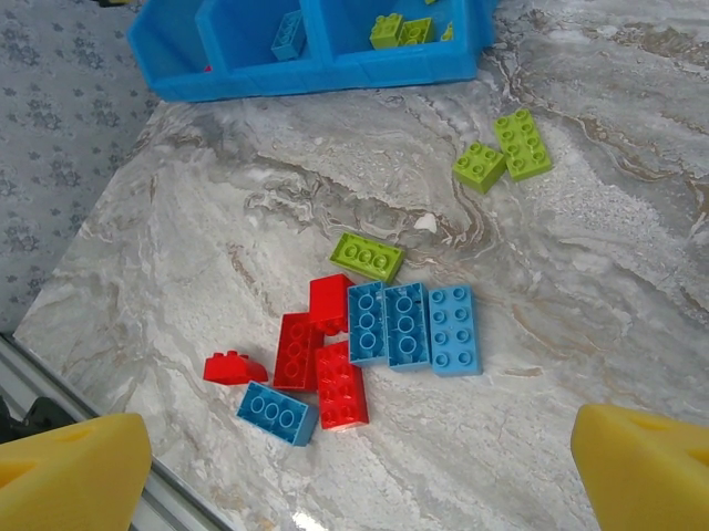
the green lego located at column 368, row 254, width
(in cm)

3.2

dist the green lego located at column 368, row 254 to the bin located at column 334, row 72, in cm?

20.6

